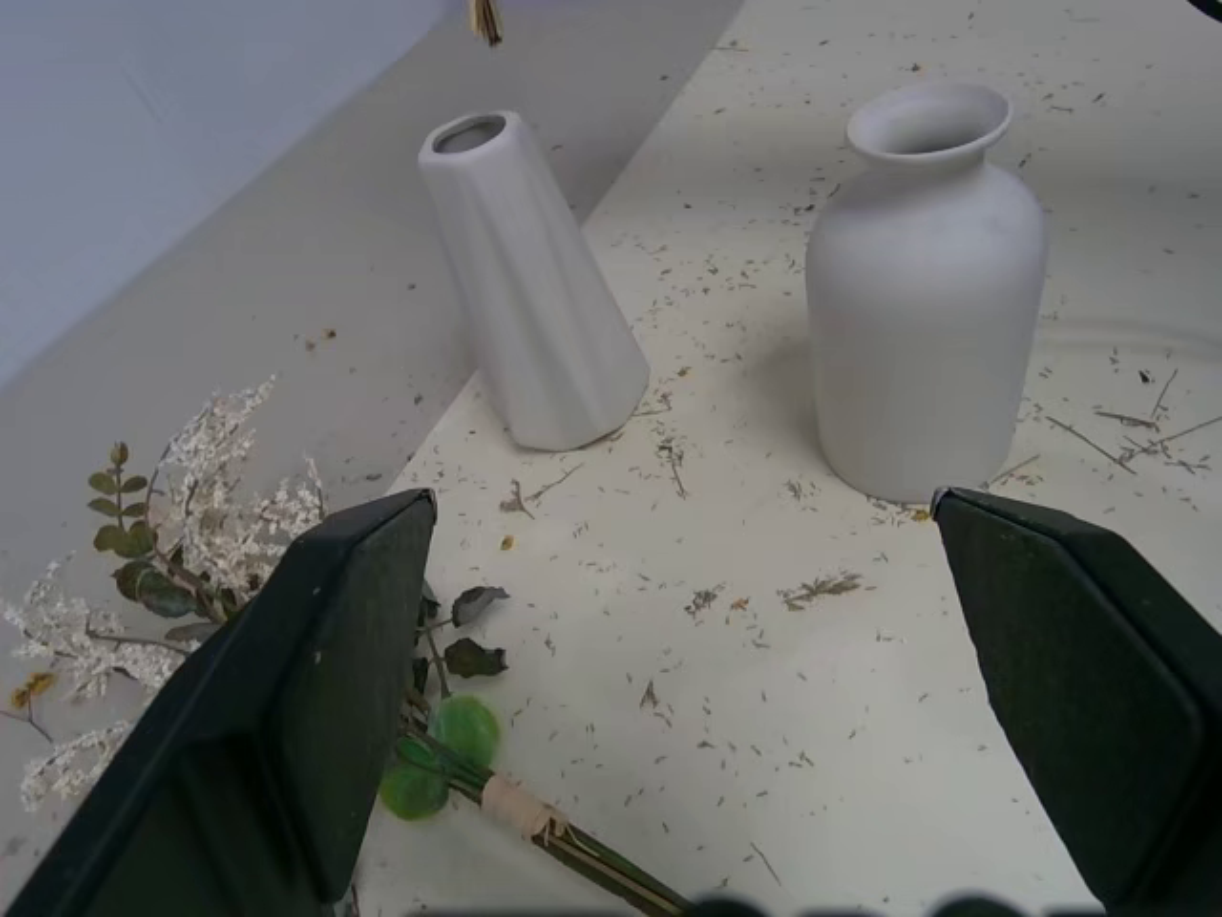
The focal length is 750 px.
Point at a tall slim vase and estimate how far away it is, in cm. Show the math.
Position in the image: (562, 362)
Edges: (441, 127), (597, 438)
Span in the image = √((597 - 441)² + (438 - 127)²) = 348 px
Actual span ≈ 14.3 cm
Distance from the camera = focal length · actual span / span in the image = 750 · 14.3 / 348 = 30.8 cm
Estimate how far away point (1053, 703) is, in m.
0.078
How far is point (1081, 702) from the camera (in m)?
0.073
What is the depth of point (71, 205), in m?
0.559
